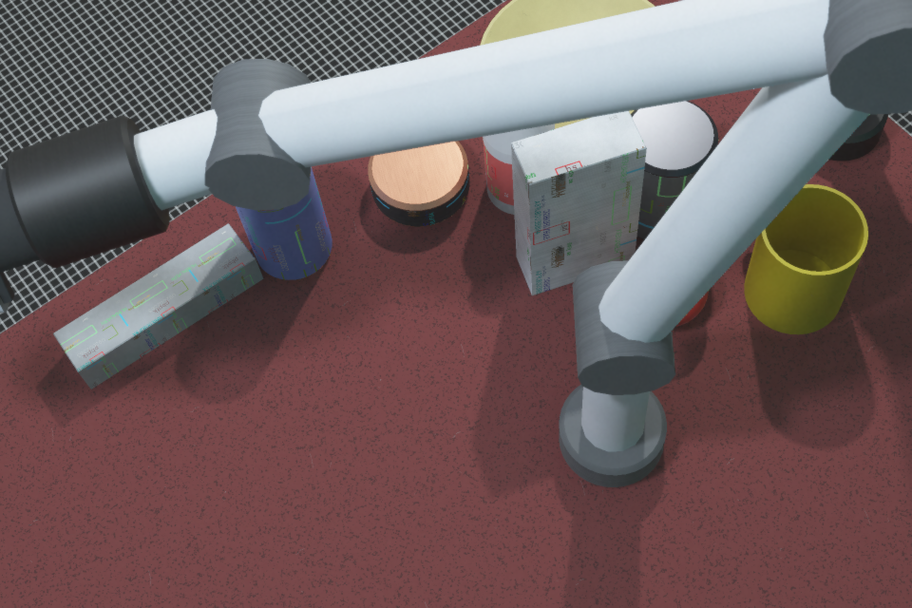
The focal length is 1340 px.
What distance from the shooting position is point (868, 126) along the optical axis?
44.05 inches

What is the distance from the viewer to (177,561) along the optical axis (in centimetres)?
102.2

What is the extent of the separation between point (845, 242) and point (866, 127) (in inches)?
5.00

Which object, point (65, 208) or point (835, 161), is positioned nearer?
point (65, 208)

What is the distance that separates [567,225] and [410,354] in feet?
0.562

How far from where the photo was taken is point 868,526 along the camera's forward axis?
1000 millimetres

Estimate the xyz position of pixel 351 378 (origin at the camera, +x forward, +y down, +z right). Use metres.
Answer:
(1.082, 0.060, -0.084)

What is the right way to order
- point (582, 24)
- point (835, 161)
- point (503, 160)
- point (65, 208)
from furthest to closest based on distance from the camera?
point (835, 161), point (503, 160), point (65, 208), point (582, 24)

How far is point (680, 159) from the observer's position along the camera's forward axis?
1028 mm

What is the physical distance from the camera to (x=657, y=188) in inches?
41.08

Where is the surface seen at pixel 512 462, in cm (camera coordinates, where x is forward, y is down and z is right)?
(104.1, 12.3, 4.4)

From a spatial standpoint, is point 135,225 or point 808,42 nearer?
point 808,42

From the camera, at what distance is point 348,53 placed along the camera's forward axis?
2238 millimetres

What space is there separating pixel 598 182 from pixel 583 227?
2.35 inches

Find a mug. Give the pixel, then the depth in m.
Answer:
(807,244), 1.093 m

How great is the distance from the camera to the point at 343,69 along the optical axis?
2.223m

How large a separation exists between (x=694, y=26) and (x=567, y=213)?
394 millimetres

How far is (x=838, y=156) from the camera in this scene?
1136mm
